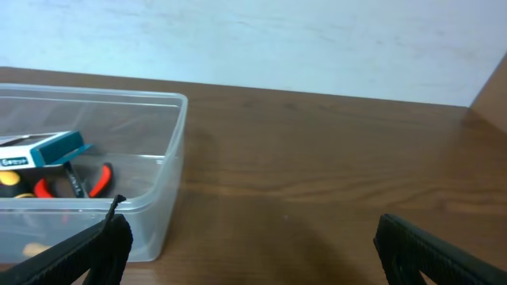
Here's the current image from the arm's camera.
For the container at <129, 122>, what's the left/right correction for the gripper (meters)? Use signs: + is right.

-0.165

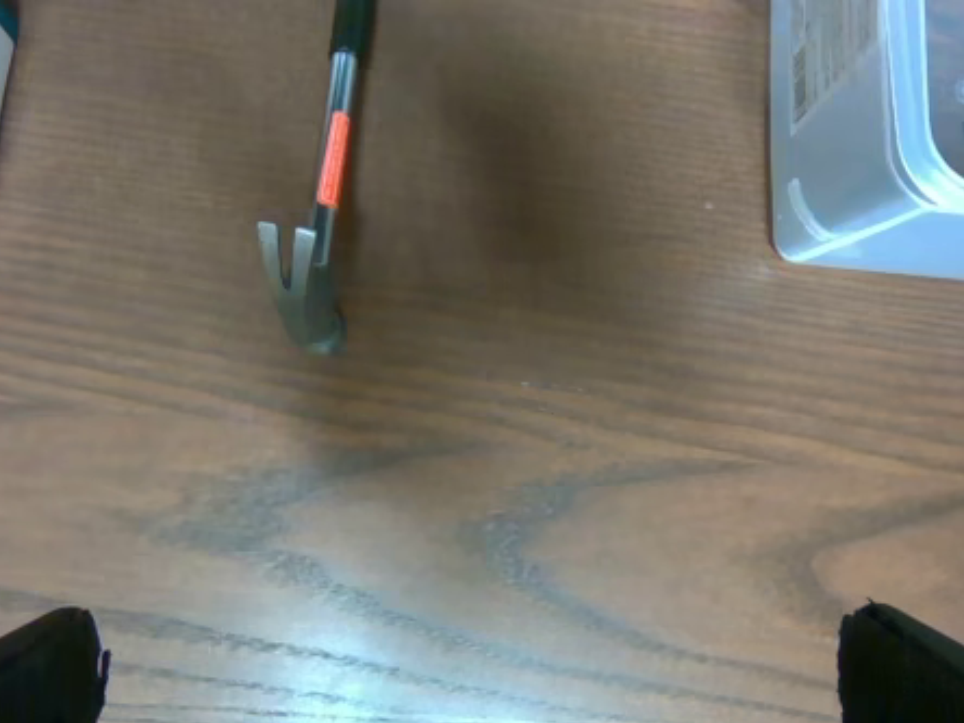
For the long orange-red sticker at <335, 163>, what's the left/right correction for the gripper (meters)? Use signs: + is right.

-0.052

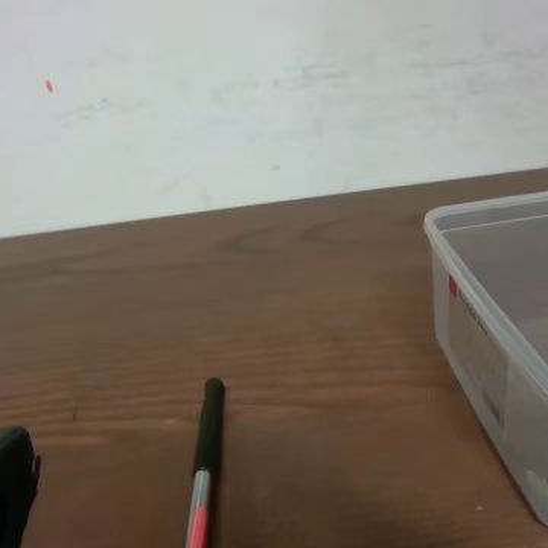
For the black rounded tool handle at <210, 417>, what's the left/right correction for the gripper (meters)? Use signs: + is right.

-0.061

